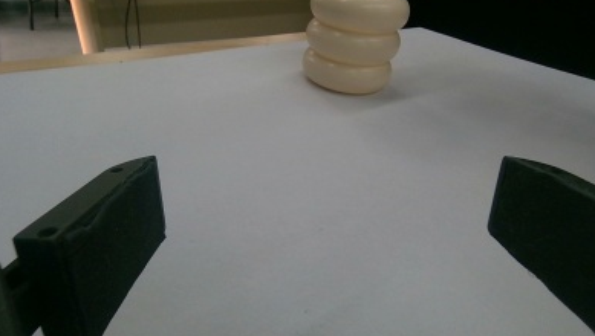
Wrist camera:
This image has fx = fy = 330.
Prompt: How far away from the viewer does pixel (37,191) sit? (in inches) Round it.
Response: The camera is separated from pixel (37,191) by 8 inches.

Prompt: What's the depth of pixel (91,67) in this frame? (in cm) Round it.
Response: From the lens, pixel (91,67) is about 35 centimetres away.

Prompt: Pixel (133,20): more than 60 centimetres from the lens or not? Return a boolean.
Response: true

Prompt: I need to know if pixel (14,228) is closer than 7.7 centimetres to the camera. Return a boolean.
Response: false

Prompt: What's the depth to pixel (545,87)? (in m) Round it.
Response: The camera is separated from pixel (545,87) by 0.46 metres.

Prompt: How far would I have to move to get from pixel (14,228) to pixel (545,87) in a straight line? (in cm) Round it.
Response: From pixel (14,228) to pixel (545,87) it is 59 centimetres.

